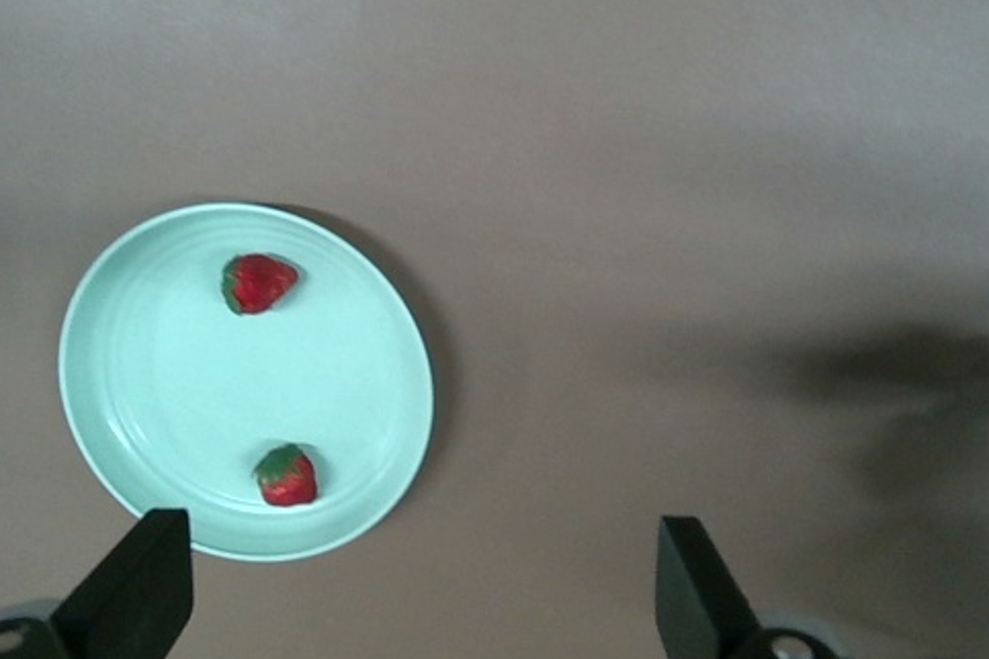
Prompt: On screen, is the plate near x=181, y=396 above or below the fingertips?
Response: above

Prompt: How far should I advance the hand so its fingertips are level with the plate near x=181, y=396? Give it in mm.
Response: 273 mm

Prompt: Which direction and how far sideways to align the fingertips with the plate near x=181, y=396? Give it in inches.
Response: left 6.1 in

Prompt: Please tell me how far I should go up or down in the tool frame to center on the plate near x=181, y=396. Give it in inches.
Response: down 1.5 in

